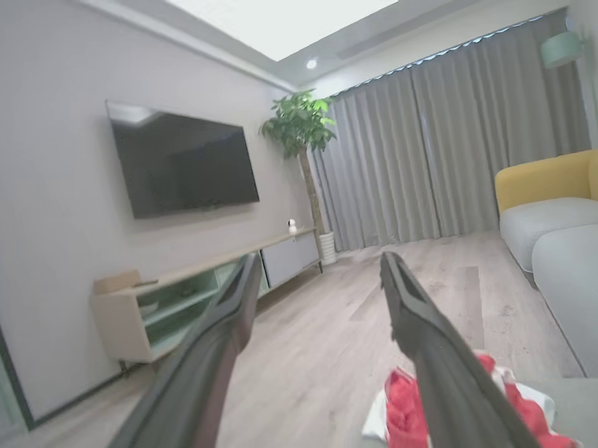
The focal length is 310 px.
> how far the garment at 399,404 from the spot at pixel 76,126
The distance is about 216 cm.
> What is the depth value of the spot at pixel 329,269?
That's 335 cm.
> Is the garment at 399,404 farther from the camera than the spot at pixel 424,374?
Yes
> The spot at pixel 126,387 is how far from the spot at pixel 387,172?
About 343 cm, straight-line.
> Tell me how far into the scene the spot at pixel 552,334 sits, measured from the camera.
Looks like 113 cm.
